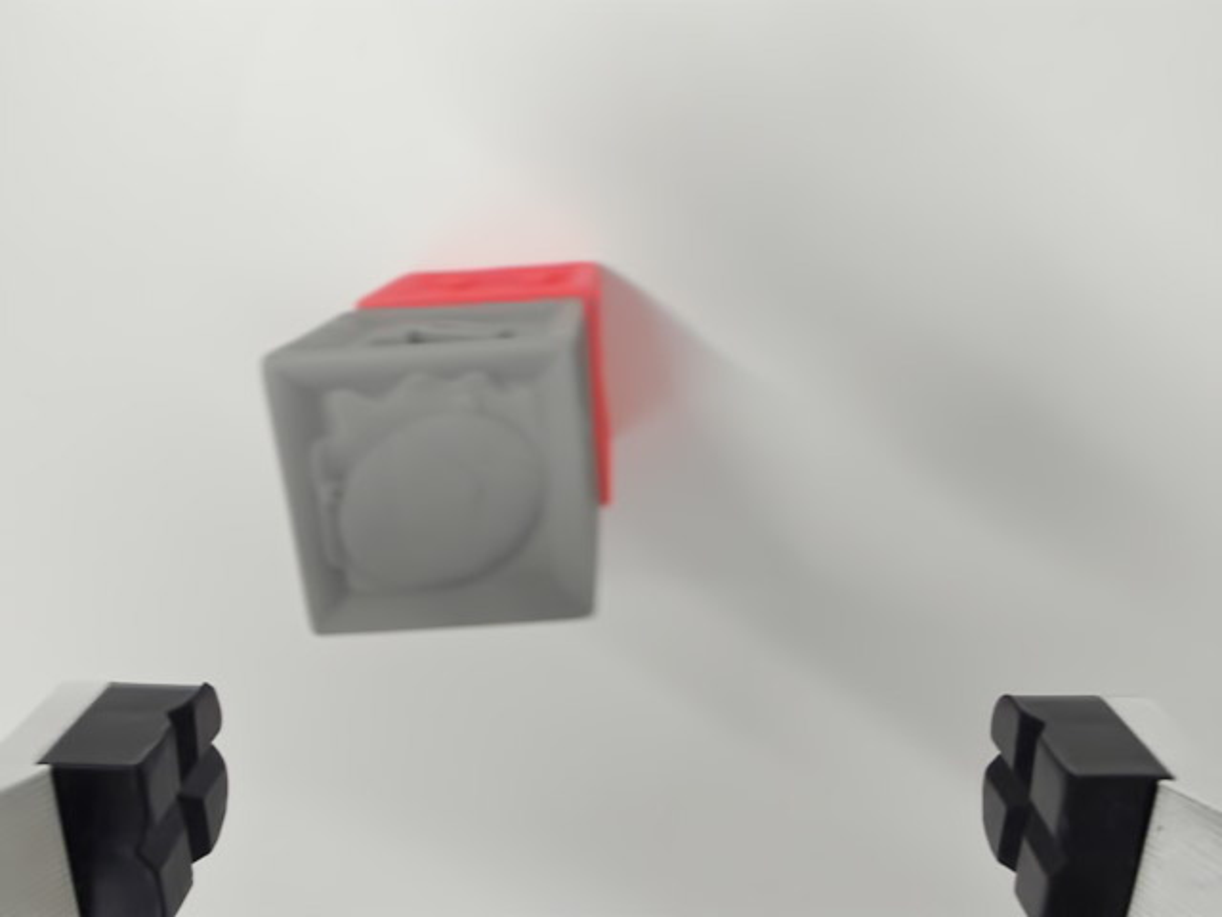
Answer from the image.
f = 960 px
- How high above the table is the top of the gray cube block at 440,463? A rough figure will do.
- ~105 millimeters
